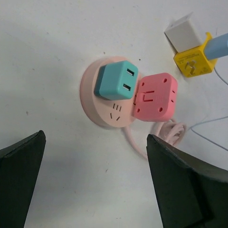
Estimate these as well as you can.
How far should the end effector advance along its axis to be level with the pink plug block located at (155, 96)? A rough figure will do.
Answer:
10 centimetres
is it lined up with the teal plug block located at (116, 82) within 4 centimetres or not
Answer yes or no.
Answer:
yes
How far to the left or right of where the gripper is pointing is the blue plug located at (220, 46)? A rough figure will do.
Answer:
right 21 centimetres
Which way is the yellow adapter located at (194, 64) from the fingertips, left or right, and how far? A rough figure will do.
Answer:
right 19 centimetres
Align with the white adapter located at (183, 33): left or right?
Answer:
right
Give me the range from the camera to the yellow adapter located at (194, 64). A rough figure will do.
Answer:
37 centimetres
Would you say the pink plug block located at (155, 96) is left or right of the gripper?
Answer:
right
How far past the fingertips, in the pointing direction, is the blue plug located at (220, 46)? A rough figure will do.
Answer:
22 centimetres
